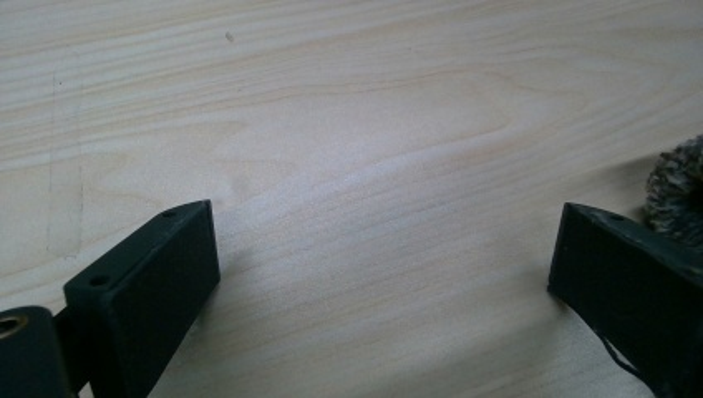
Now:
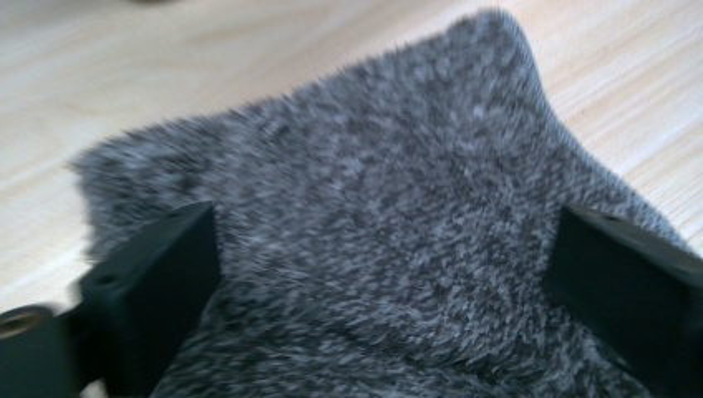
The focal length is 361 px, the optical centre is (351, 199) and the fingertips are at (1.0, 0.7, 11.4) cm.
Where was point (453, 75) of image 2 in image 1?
out of view
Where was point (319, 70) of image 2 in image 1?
out of view
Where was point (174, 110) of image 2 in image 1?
[635, 107]
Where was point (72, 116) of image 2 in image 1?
[512, 90]
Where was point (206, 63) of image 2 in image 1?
[656, 62]
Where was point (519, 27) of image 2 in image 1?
out of view
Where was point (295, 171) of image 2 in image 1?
out of view
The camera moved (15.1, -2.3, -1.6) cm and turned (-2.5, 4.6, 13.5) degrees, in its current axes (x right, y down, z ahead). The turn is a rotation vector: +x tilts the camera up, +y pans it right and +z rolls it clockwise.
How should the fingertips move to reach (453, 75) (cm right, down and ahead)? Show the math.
Same point in image 1: out of view, so can't triangulate
Depth ≈ 14.4 cm
Right of the camera = (x − centre x) × depth ÷ focal length = (453 − 351) × 14.4 ÷ 361 = 4.1 cm
Down from the camera = (y − centre y) × depth ÷ focal length = (75 − 199) × 14.4 ÷ 361 = -4.9 cm
Offset = (right, down, depth) − fingertips = (4.1, -4.9, 14.4) − (1.0, 0.7, 11.4) = (3.1, -5.6, 3.0) cm
Between the fingers? no
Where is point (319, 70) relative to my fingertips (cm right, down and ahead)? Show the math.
Same point in image 1: out of view, so can't triangulate
Depth ≈ 15.1 cm
Right of the camera = (x − centre x) × depth ÷ focal length = (319 − 351) × 15.1 ÷ 361 = -1.3 cm
Down from the camera = (y − centre y) × depth ÷ focal length = (70 − 199) × 15.1 ÷ 361 = -5.4 cm
Offset = (right, down, depth) − fingertips = (-1.3, -5.4, 15.1) − (1.0, 0.7, 11.4) = (-2.3, -6.1, 3.7) cm
Between the fingers? no
